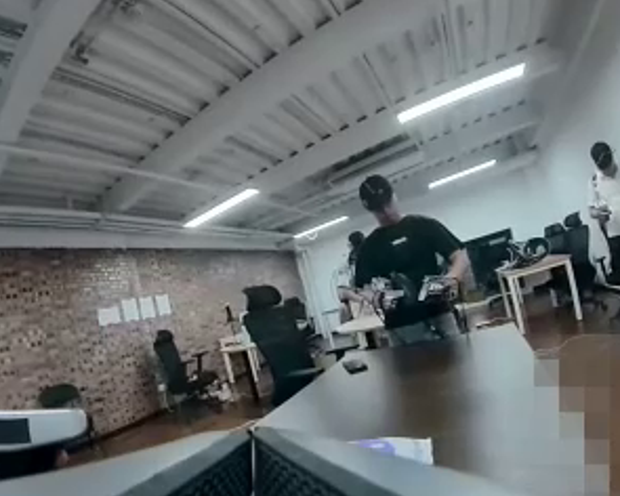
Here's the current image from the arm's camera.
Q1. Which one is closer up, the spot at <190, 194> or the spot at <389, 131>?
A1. spot at <389, 131>

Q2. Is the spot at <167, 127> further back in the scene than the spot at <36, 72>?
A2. Yes.

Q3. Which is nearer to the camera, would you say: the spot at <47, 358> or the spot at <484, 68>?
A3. spot at <47, 358>

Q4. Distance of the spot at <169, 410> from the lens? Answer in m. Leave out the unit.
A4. 3.74

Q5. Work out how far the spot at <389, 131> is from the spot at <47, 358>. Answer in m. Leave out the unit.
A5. 4.88

